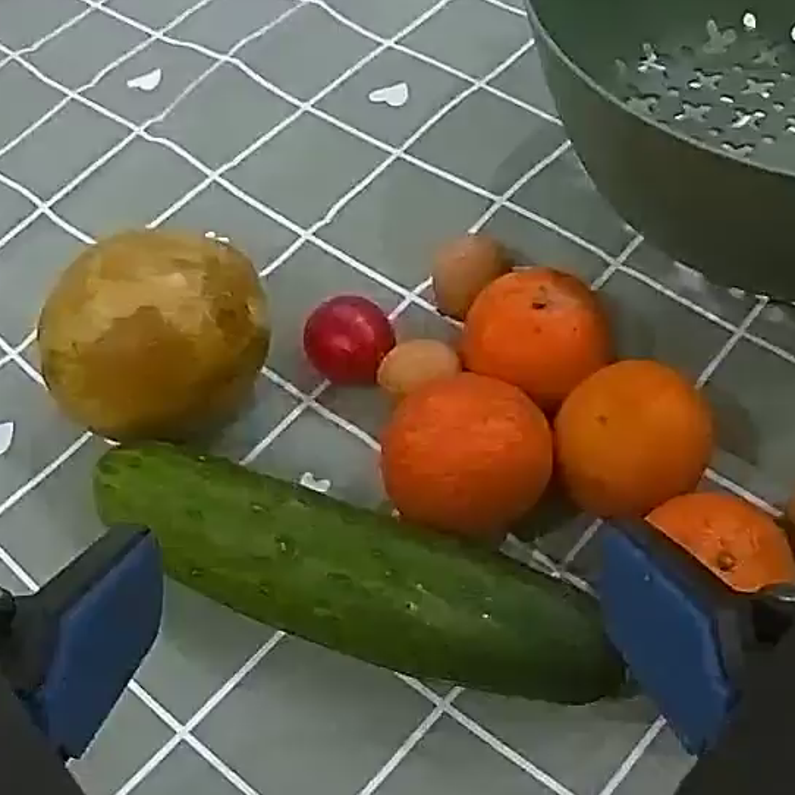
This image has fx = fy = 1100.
Slicing the image top to bottom at a point between the small red fruit at (346, 338) and the yellow-green pear, would the yellow-green pear be in the right or left half?
Left.

If a cursor moved straight across the picture from left to right, would it pass the yellow-green pear before the small red fruit at (346, 338)?
Yes.

